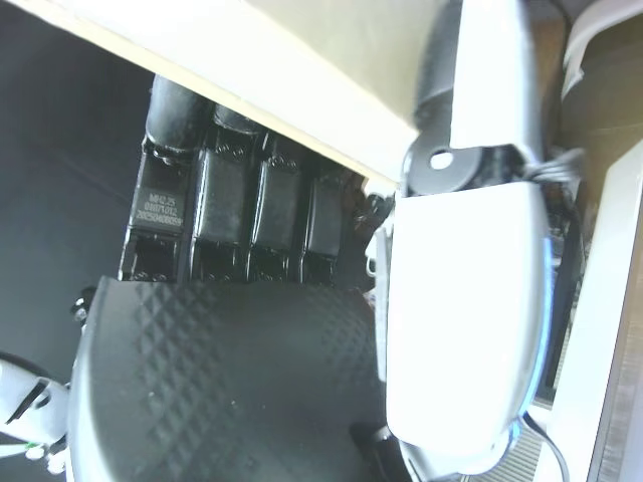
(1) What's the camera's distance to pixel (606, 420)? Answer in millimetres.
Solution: I'd say 436 millimetres.
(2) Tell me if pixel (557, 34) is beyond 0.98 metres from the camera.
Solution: No.
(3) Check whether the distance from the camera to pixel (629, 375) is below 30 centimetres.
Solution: No.
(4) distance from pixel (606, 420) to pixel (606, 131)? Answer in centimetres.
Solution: ~51.1 centimetres
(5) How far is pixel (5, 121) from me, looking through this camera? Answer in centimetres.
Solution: Approximately 41.4 centimetres.
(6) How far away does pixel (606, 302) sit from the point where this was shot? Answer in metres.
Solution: Its depth is about 0.517 metres.
